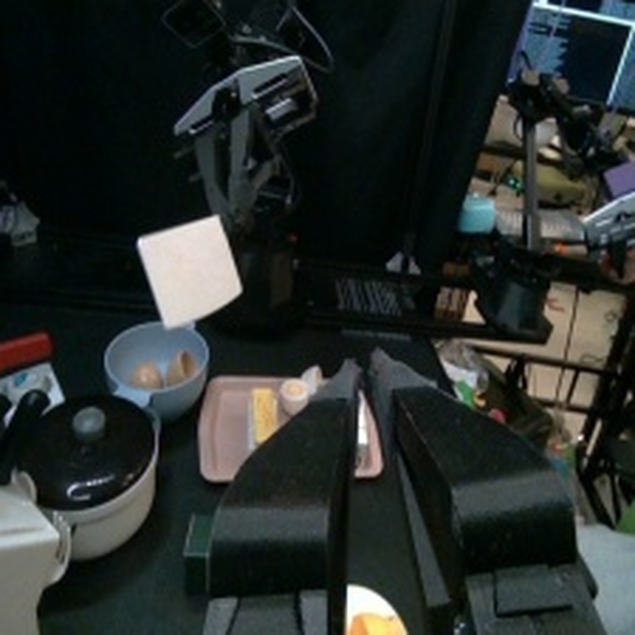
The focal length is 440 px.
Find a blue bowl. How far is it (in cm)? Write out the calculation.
Pixel: (156, 368)
Endpoints: (114, 340), (204, 388)
Apparent span = √((204 − 114)² + (388 − 340)²) = 102 px
Actual span ≈ 10.7 cm
Distance = focal length × actual span / apparent span = 440 × 10.7 / 102 = 46.2 cm
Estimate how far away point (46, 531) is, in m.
0.266
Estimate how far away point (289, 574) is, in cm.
7.0
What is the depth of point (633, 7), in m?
1.209
